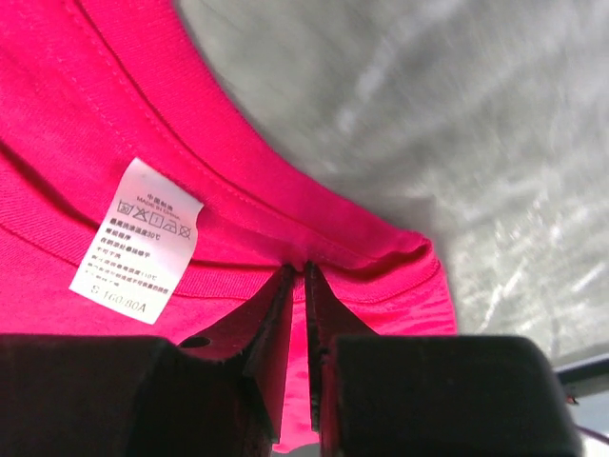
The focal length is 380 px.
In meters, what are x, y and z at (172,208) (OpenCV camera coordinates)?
(-0.043, -0.006, 0.115)

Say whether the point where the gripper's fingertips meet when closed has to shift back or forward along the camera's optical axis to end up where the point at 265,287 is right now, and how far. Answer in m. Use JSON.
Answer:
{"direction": "back", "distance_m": 0.031}

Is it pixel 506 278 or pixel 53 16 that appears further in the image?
pixel 506 278

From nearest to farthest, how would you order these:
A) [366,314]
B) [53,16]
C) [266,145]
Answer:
[53,16] → [266,145] → [366,314]

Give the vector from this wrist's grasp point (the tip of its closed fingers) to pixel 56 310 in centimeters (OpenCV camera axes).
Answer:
(-9.9, 1.6, 0.2)

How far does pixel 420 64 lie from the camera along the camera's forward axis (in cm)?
9.2

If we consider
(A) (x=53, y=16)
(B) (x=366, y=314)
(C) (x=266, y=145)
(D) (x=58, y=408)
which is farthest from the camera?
(B) (x=366, y=314)

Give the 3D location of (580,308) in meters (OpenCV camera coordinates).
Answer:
(0.159, 0.049, 0.219)

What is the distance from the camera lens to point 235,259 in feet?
0.457

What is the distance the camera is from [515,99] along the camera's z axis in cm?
10.3

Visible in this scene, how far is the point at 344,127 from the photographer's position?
0.103 meters

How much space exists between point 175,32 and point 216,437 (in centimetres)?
8.1

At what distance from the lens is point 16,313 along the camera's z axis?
0.150m

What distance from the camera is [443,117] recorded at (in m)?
0.105

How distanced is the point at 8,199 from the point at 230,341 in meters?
0.087

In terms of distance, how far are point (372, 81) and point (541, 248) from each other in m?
0.119

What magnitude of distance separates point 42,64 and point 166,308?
101 millimetres

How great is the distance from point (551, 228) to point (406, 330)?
8.5 cm

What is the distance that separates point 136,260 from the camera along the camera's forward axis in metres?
0.123

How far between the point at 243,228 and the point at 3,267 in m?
0.086

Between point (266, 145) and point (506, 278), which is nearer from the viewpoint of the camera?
point (266, 145)

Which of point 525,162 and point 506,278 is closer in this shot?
point 525,162

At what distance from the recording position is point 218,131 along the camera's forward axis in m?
0.100

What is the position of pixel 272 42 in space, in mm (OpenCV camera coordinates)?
(-9, -41, 84)

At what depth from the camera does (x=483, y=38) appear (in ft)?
0.292

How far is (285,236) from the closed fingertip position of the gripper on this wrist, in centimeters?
2.4

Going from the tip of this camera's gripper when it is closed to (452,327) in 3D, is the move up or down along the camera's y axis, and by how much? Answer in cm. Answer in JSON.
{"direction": "down", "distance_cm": 3.7}
